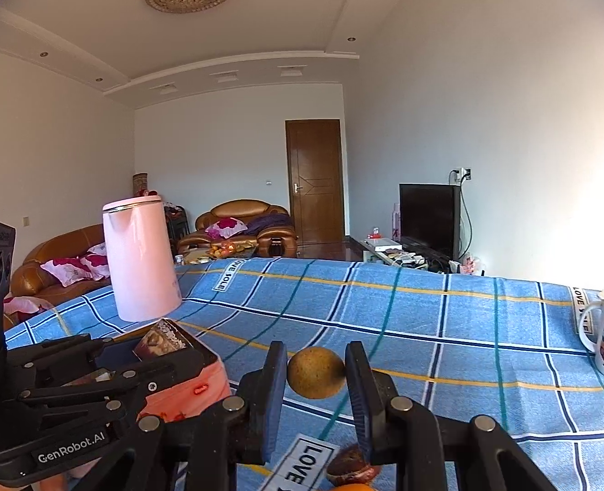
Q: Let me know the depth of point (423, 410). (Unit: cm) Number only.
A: 6.6
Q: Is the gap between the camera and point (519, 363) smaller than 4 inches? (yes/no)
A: No
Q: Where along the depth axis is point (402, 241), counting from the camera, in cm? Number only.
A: 216.2
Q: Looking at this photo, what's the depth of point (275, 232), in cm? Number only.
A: 348.1
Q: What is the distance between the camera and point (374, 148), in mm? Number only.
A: 3104
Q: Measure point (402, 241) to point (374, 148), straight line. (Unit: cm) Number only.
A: 146.2
